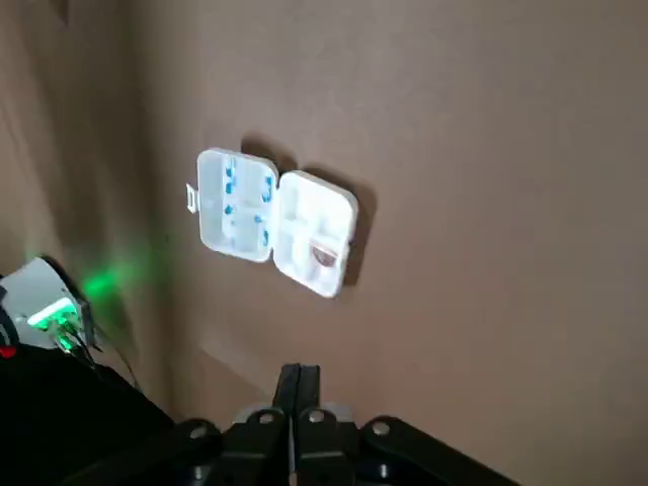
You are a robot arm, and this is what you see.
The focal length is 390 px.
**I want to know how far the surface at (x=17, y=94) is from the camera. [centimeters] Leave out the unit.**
57.2

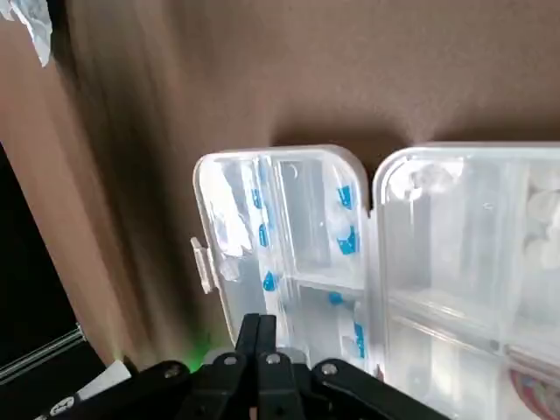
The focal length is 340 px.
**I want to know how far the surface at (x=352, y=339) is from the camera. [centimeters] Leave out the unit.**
15.0

